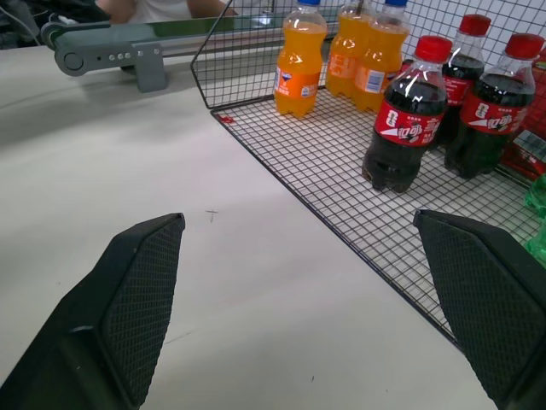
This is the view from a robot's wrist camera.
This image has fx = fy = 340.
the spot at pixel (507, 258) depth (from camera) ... 6.8 centimetres.
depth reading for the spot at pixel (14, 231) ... 29.0 centimetres.
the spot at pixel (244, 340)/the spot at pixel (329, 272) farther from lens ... The spot at pixel (329, 272).
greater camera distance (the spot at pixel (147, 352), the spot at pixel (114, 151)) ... The spot at pixel (114, 151).
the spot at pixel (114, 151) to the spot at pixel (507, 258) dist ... 40.6 centimetres.
